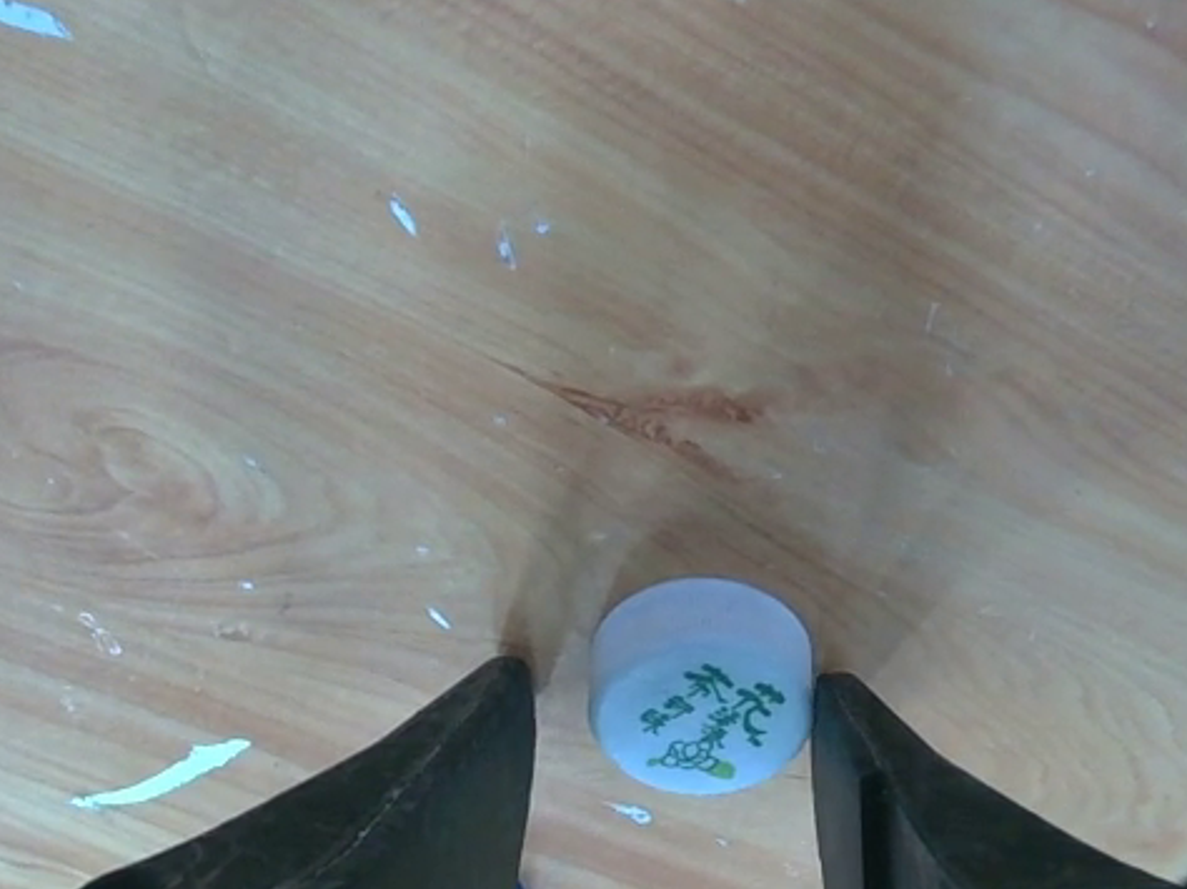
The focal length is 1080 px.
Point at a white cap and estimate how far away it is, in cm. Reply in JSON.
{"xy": [702, 644], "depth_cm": 13.6}
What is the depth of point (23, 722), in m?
0.154
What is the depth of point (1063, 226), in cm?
11.2
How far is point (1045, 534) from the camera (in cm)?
13.6
